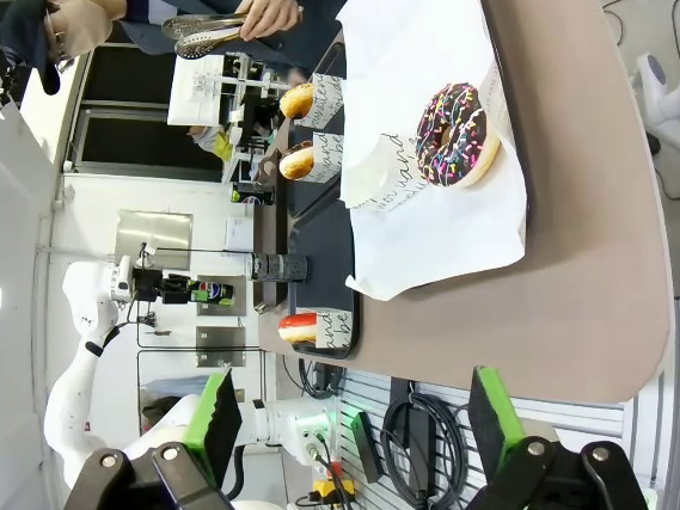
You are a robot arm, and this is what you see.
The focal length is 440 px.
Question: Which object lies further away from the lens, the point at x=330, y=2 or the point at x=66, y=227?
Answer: The point at x=66, y=227.

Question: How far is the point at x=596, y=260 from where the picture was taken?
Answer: Roughly 9.6 in.

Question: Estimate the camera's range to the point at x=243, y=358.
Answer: Roughly 154.1 in.

